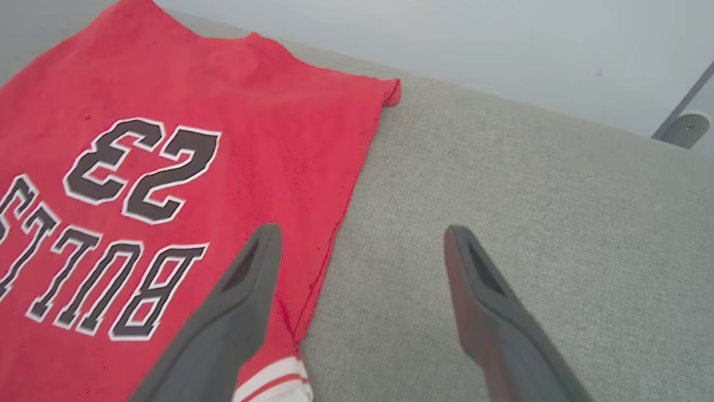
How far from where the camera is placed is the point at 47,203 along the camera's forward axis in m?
0.293

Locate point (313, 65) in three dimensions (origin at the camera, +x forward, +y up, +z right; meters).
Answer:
(0.405, 0.135, -0.043)

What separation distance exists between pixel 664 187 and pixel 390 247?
23.5cm

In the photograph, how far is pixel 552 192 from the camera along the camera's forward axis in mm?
318

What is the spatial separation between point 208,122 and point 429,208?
18.9 centimetres

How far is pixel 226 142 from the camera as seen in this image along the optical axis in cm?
32.3

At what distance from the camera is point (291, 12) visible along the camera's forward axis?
0.566m

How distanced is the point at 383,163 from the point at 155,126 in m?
0.185

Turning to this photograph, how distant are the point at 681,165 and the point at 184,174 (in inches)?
16.08

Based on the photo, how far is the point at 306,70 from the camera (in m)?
0.379

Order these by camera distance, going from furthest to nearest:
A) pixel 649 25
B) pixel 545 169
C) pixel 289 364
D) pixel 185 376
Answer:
pixel 649 25 > pixel 545 169 > pixel 289 364 > pixel 185 376

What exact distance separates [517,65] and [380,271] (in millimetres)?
375

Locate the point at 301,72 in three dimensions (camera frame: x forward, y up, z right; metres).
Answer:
(0.377, 0.119, -0.051)

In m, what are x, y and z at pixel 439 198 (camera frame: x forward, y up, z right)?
(0.304, 0.002, 0.060)

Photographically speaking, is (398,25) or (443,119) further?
(398,25)

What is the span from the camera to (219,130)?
0.330 meters

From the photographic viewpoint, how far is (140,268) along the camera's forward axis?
0.270 meters

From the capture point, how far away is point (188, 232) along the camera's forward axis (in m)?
0.282

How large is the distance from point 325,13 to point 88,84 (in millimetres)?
311

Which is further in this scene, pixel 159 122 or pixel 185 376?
pixel 159 122

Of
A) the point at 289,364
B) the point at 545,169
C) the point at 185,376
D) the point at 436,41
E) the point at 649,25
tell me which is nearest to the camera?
the point at 185,376

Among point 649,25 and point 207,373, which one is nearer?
point 207,373

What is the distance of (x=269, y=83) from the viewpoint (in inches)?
14.39
